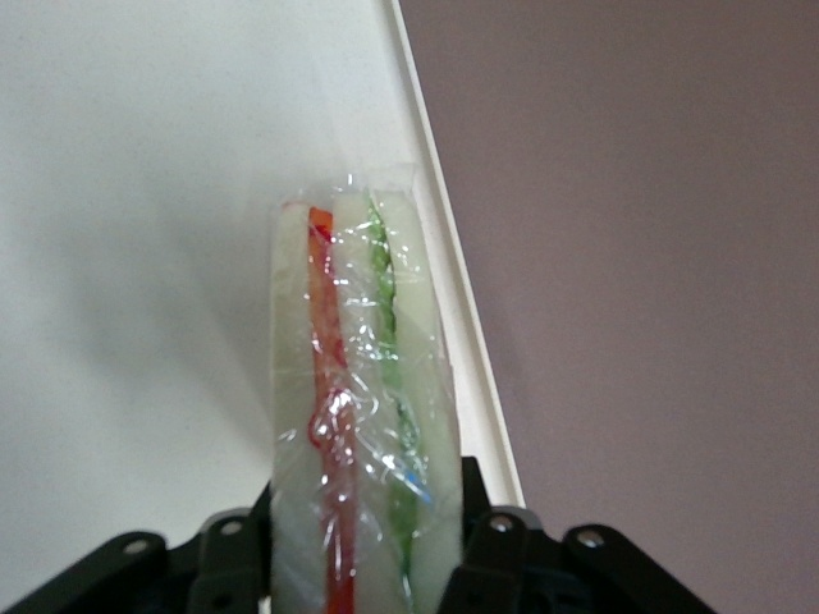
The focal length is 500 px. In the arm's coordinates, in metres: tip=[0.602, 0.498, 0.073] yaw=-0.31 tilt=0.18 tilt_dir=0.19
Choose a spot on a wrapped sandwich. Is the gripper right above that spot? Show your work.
Wrapped sandwich: pixel (361, 409)
Going straight down, the gripper lands at: (384, 476)
Gap right in the picture: about -0.007 m
Gap up in the picture: about 0.029 m
Picture right, in the arm's axes = (cos(yaw), sin(yaw)) = (cos(-0.31), sin(-0.31)) = (0.952, -0.305)
Picture up, in the arm's axes = (-sin(yaw), cos(yaw)) = (0.305, 0.952)
Move = gap right * picture right + gap up * picture up = -0.007 * (0.952, -0.305) + 0.029 * (0.305, 0.952) = (0.002, 0.030) m
Target = tip + move = (0.602, 0.498) + (0.002, 0.030) = (0.604, 0.528) m
Distance to move = sqrt(0.002^2 + 0.030^2) = 0.030 m
Lined up (within 0.02 m)? 0.030 >= 0.02, so no
